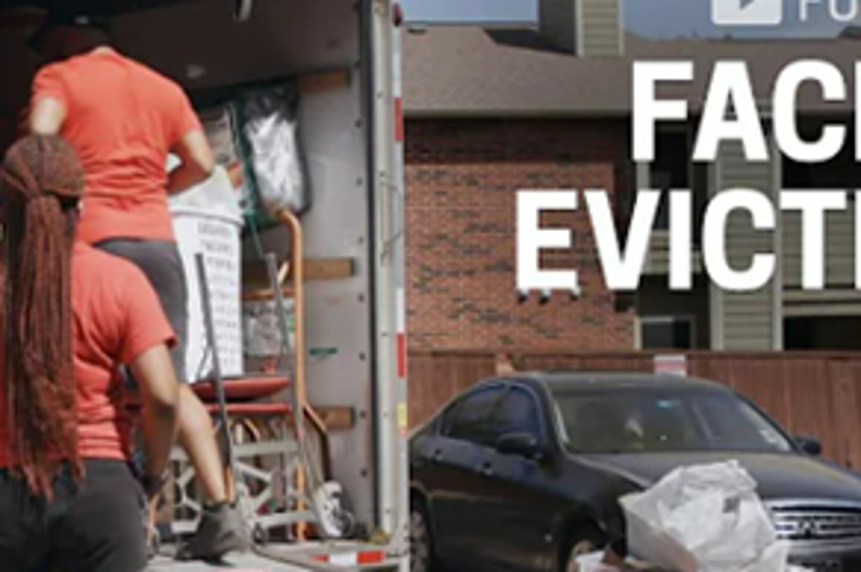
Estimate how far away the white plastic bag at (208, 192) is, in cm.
731.4
